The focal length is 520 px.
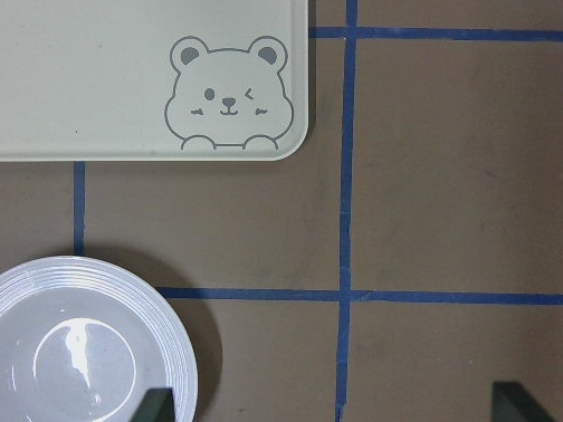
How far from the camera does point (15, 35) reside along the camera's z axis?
468mm

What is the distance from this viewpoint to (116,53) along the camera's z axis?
467 millimetres

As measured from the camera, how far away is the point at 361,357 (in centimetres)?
48.1

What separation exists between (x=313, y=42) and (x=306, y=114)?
0.064 meters

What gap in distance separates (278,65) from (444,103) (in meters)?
0.152

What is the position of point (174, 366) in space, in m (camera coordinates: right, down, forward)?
(-0.093, 0.135, 0.454)

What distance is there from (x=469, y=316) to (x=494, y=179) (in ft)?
0.419

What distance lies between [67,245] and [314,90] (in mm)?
266

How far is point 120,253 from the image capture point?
18.94 inches

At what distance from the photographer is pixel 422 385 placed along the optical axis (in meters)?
0.481

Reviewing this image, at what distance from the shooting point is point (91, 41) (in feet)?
1.532

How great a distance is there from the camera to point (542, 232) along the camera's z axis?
46.9 centimetres

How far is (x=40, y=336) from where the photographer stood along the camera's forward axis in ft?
1.569

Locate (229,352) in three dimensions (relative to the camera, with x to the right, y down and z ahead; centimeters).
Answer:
(-4.8, 13.1, 48.4)

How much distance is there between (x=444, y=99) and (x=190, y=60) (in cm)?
23.0

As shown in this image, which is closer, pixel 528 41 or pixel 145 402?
pixel 145 402

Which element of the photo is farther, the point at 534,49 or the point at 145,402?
the point at 534,49

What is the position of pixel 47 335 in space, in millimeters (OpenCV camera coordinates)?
(-214, 114, 479)

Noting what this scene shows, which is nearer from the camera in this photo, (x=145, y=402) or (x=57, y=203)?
(x=145, y=402)

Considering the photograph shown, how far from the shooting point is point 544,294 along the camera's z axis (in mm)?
472

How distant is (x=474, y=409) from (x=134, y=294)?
0.328 metres
